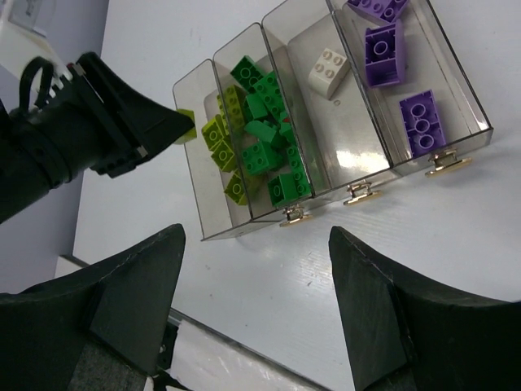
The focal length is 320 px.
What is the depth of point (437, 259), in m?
0.313
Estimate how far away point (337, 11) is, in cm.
38.0
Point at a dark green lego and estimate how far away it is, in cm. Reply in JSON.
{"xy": [247, 72], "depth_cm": 42.5}
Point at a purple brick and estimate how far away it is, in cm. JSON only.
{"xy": [424, 129], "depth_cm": 31.5}
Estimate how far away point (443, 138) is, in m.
0.295
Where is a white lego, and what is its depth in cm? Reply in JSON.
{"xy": [331, 67], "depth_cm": 36.3}
